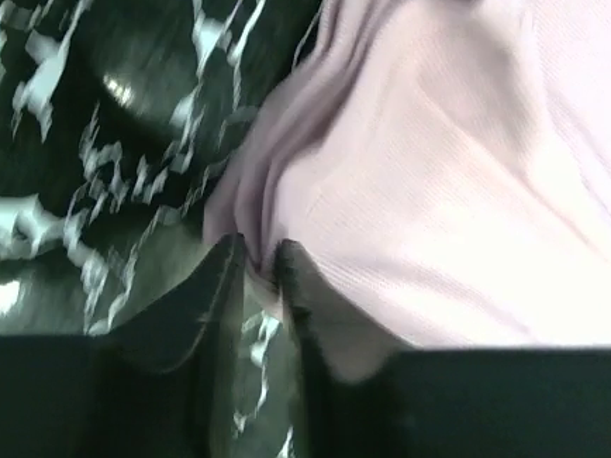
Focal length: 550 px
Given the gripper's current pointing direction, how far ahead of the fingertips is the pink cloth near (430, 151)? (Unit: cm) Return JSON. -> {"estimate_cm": 4.5}
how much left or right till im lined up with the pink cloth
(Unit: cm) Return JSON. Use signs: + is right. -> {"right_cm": 5.6}
